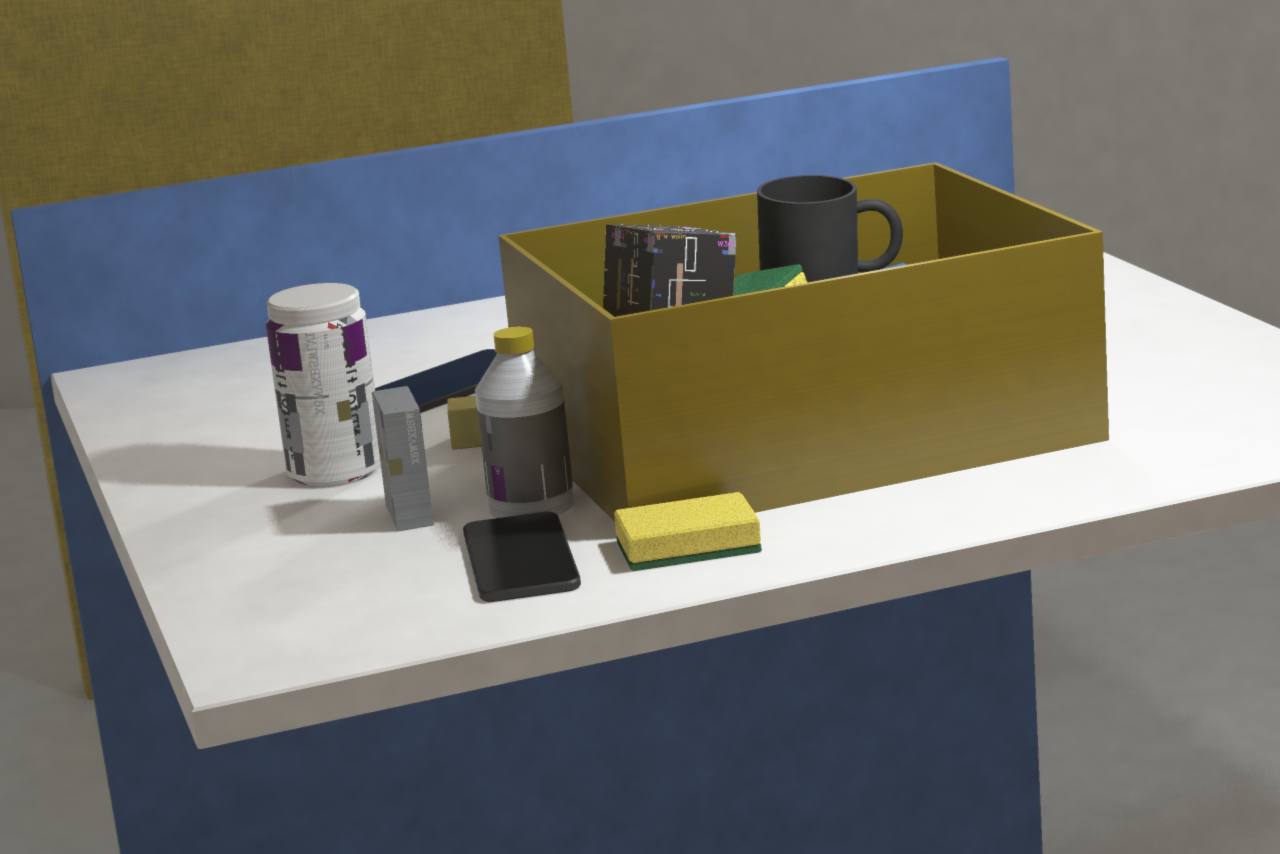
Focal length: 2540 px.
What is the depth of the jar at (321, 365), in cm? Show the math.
Actual size ≈ 16.4 cm
Endpoints: (311, 284), (336, 484)
Size in pixels = √((336 − 311)² + (484 − 284)²) = 202 px
Distance from the camera = focal length × actual size ÷ size in pixels = 2540 × 16.4 ÷ 202 = 206.2 cm
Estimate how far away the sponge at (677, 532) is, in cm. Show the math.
Actual size ≈ 10.4 cm
Endpoints: (617, 541), (759, 520)
Size in pixels = √((759 − 617)² + (541 − 520)²) = 144 px
Distance from the camera = focal length × actual size ÷ size in pixels = 2540 × 10.4 ÷ 144 = 183.4 cm
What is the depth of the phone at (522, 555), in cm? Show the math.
Actual size ≈ 7.3 cm
Endpoints: (471, 563), (570, 549)
Size in pixels = √((570 − 471)² + (563 − 549)²) = 100 px
Distance from the camera = focal length × actual size ÷ size in pixels = 2540 × 7.3 ÷ 100 = 185.4 cm
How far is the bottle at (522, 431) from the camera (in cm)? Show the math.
Actual size ≈ 14.3 cm
Endpoints: (512, 327), (531, 512)
Size in pixels = √((531 − 512)² + (512 − 327)²) = 186 px
Distance from the camera = focal length × actual size ÷ size in pixels = 2540 × 14.3 ÷ 186 = 195.3 cm
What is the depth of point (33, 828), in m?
3.531
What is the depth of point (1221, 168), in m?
4.879
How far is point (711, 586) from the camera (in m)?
1.792
